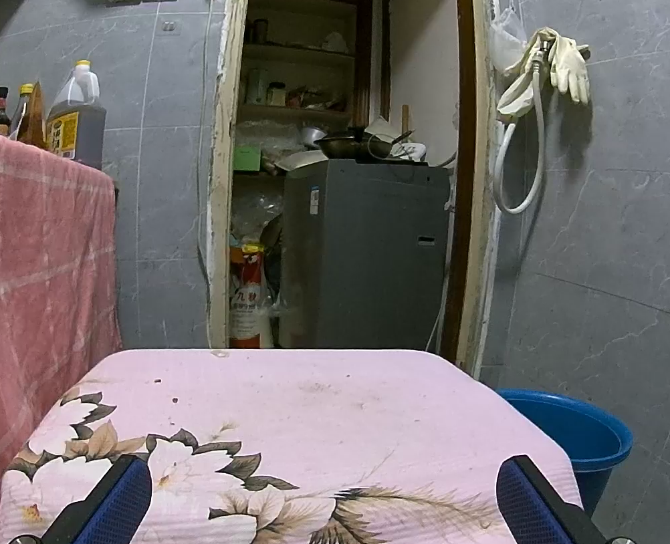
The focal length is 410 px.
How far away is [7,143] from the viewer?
0.28 m

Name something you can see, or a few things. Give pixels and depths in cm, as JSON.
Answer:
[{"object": "floral pink tablecloth", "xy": [318, 426], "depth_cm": 32.9}, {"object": "hose", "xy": [541, 133], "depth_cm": 95.4}, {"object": "oil jug", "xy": [76, 112], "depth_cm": 60.9}, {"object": "grey appliance", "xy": [365, 252], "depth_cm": 141.2}]

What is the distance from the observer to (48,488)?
18.8 centimetres

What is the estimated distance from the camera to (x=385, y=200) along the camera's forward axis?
1.41 meters

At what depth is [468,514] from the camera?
223 millimetres

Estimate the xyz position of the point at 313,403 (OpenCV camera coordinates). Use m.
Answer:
(-0.021, 0.126, 0.378)

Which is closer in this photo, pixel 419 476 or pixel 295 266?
pixel 419 476

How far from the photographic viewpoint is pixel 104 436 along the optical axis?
0.881 ft

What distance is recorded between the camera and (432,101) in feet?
5.46

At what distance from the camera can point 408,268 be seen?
1481 millimetres

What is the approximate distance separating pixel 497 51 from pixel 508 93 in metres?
0.16

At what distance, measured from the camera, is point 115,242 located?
2.666ft

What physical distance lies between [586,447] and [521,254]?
713mm

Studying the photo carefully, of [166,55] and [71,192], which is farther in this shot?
[166,55]

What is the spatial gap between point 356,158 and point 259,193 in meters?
0.74

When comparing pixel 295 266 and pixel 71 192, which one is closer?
pixel 71 192

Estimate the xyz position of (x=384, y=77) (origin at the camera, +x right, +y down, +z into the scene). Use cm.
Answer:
(27.4, -108.9, 209.3)

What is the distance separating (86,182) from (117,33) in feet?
1.60
